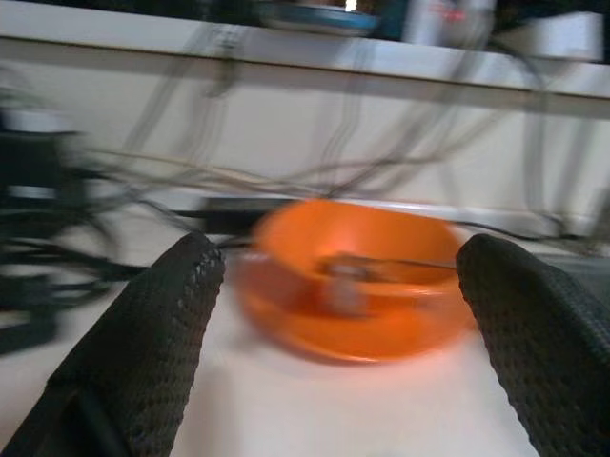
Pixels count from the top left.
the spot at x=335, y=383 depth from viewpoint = 263 millimeters
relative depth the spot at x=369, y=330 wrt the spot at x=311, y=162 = -215 millimeters
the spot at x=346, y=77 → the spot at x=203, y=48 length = 178 millimeters
